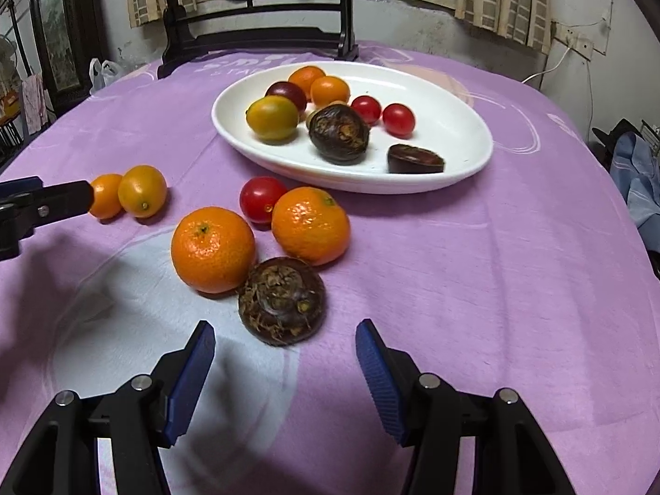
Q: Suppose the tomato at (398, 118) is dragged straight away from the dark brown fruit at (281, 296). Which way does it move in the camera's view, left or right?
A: Right
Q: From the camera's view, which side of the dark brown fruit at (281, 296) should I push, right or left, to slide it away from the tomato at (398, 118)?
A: Right
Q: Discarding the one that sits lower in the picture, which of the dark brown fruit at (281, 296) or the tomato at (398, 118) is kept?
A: The tomato
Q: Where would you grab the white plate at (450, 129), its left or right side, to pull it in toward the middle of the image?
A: Left
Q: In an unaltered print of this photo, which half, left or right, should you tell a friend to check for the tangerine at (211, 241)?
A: Left
